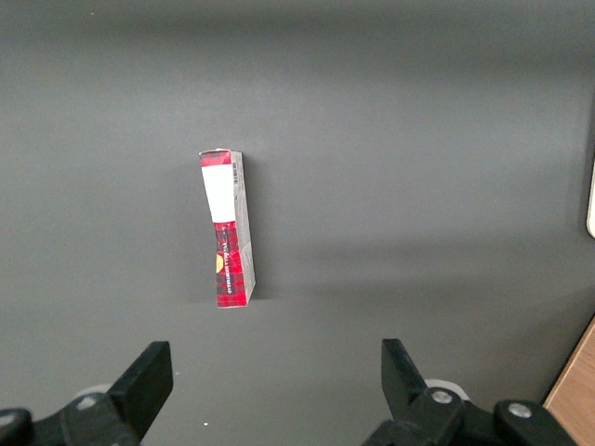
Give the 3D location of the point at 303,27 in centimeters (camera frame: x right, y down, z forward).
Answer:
(0.5, -26.6, 47.6)

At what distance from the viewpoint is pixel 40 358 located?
1.878ft

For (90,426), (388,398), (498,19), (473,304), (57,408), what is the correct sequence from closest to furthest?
(90,426), (388,398), (498,19), (473,304), (57,408)

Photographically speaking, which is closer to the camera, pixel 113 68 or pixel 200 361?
pixel 113 68

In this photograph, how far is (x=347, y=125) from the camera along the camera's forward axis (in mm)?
502

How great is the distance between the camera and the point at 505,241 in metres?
0.538

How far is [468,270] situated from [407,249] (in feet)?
0.330

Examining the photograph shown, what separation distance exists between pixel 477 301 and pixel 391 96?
0.337 meters

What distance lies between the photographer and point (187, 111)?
0.497 meters

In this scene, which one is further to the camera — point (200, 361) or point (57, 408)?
point (57, 408)

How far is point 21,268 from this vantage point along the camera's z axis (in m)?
0.540

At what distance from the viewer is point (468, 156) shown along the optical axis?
0.511 m

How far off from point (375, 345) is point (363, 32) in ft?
1.558

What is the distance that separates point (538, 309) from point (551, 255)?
8.9 centimetres

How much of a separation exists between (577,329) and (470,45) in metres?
0.467

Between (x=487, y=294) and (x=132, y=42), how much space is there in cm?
62.7

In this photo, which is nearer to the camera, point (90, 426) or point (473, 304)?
point (90, 426)

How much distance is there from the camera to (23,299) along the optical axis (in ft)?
1.804

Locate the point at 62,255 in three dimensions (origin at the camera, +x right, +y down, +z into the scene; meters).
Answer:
(-0.355, 0.042, 0.537)

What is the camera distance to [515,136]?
0.507 metres

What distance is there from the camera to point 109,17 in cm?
47.3

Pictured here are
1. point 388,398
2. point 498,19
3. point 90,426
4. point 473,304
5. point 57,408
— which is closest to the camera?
point 90,426

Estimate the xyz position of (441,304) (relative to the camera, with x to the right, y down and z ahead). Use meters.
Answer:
(0.219, 0.119, 0.559)
